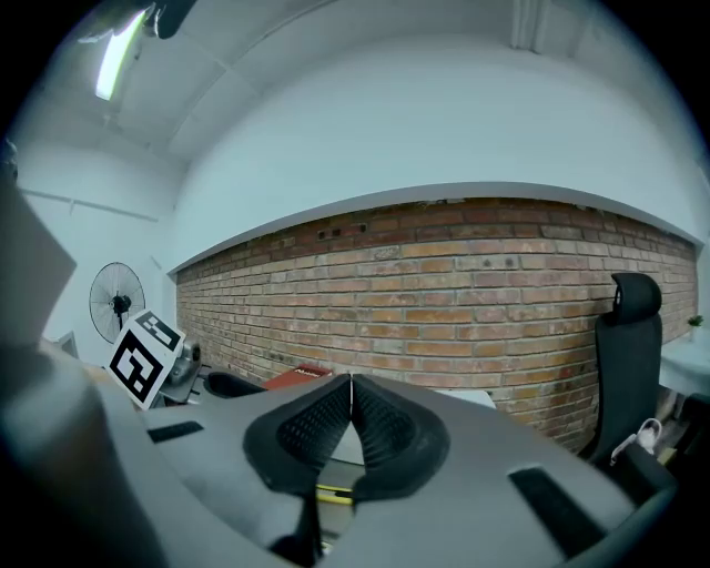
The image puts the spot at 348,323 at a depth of 63.2 cm.
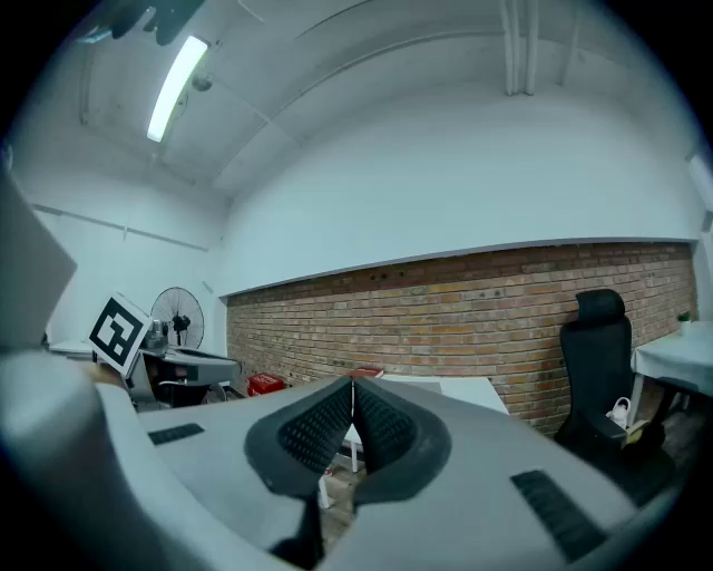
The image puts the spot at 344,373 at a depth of 106.0 cm.
